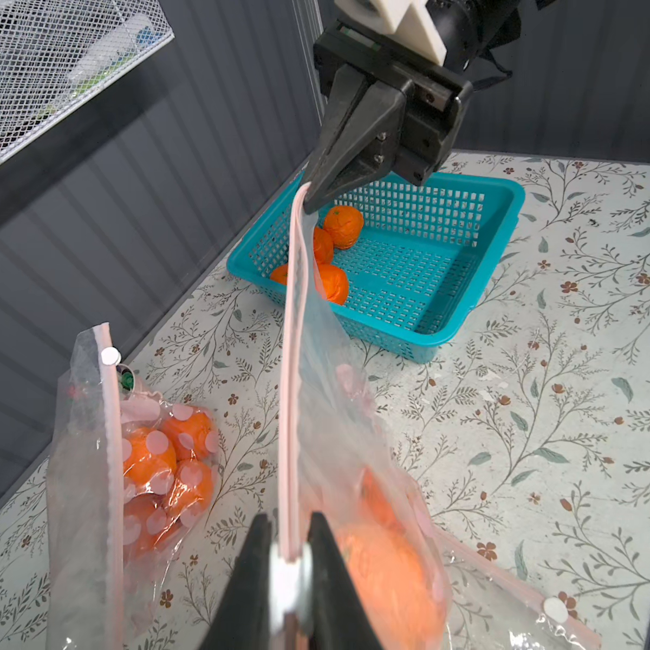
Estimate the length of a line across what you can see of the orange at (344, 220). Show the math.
Actual span ≈ 6.4 cm
Edge pixels: (334, 244), (350, 207)
Apparent span = √((350 - 334)² + (244 - 207)²) = 40 px
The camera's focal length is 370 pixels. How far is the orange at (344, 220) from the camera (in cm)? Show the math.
Distance from the camera = focal length × actual span / apparent span = 370 × 6.4 / 40 = 59.2 cm
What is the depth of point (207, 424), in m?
0.47
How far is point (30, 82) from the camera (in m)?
0.40
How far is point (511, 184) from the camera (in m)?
0.46
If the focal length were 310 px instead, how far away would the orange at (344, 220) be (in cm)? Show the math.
Distance from the camera = focal length × actual span / apparent span = 310 × 6.4 / 40 = 49.6 cm
